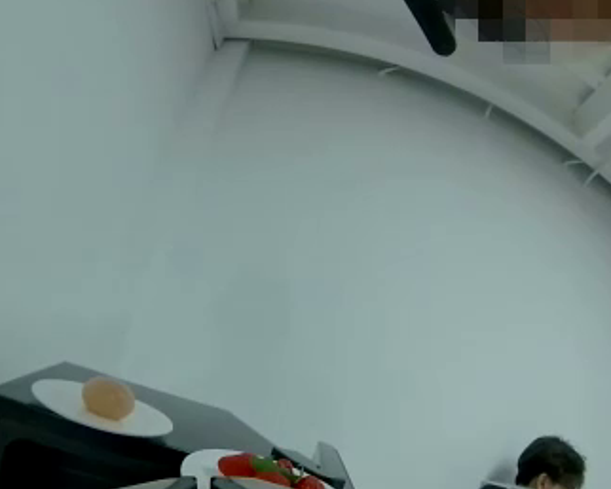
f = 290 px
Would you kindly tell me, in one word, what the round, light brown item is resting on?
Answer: Plate
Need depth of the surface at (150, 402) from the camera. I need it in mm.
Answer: 356mm.
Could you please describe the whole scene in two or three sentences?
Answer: A dark table at the lower left holds a white plate with a round, light brown item, and near the bottom edge there is another white dish with red and green items that look like strawberries or other produce. Behind them is a large, plain pale wall with a curved white beam along the top. The top of a dark-haired person's head shows at the lower right, and a dark object and a pixelated patch are at the upper right.
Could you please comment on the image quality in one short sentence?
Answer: The image is rather soft and low in detail, with a cool tint and a pixelated patch in the upper right corner.
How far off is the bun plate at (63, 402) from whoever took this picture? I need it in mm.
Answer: 168mm.
